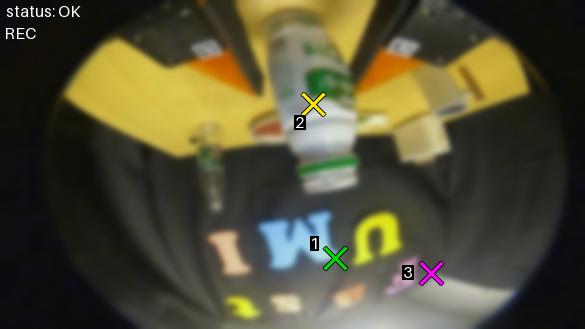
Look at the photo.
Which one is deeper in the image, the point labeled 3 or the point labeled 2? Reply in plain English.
Comparing how far the point labeled 2 and the point labeled 3 are from the camera, the farther is the point labeled 3.
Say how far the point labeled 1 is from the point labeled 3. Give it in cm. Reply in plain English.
The distance of the point labeled 1 from the point labeled 3 is about 114.2cm.
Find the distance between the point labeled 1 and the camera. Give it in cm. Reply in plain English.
In this image, the depth of the point labeled 1 is roughly 88.0cm.
